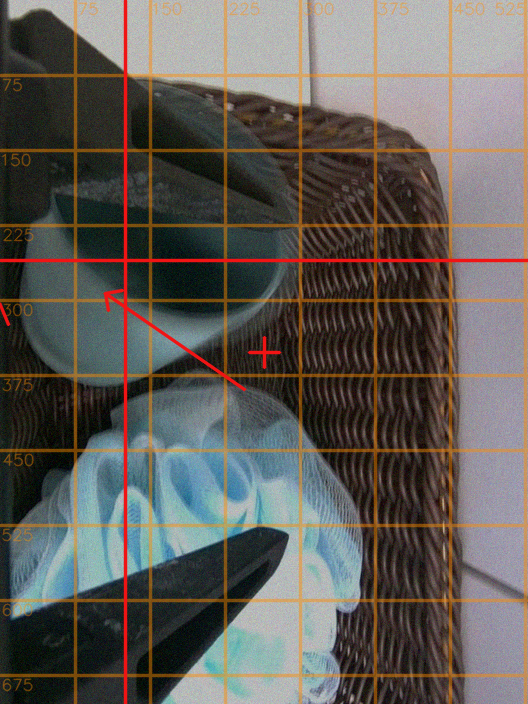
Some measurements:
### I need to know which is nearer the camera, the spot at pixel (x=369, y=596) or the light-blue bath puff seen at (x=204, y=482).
Looking at the spot at pixel (x=369, y=596) and the light-blue bath puff seen at (x=204, y=482), what sits nearer the lens is the light-blue bath puff seen at (x=204, y=482).

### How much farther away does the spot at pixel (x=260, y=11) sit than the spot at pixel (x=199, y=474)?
Seen from the camera, the spot at pixel (x=260, y=11) lies further off than the spot at pixel (x=199, y=474) by about 12.1 centimeters.

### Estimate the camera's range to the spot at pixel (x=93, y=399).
The camera is separated from the spot at pixel (x=93, y=399) by 22.8 centimeters.

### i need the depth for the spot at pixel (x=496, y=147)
In this image, the depth of the spot at pixel (x=496, y=147) is roughly 18.2 centimeters.

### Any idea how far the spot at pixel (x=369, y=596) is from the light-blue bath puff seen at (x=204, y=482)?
The Euclidean distance from the spot at pixel (x=369, y=596) to the light-blue bath puff seen at (x=204, y=482) measures 13.9 centimeters.

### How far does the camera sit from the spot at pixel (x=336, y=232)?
Measured from the camera, the spot at pixel (x=336, y=232) is 23.5 centimeters away.

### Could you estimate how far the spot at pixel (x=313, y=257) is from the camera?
From the lens, the spot at pixel (x=313, y=257) is about 25.3 centimeters away.

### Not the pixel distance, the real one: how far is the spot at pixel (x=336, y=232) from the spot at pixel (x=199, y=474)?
The direct distance between the spot at pixel (x=336, y=232) and the spot at pixel (x=199, y=474) works out to 13.9 centimeters.

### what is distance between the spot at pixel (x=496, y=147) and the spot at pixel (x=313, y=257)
A string stretched from the spot at pixel (x=496, y=147) to the spot at pixel (x=313, y=257) would measure 10.0 centimeters.

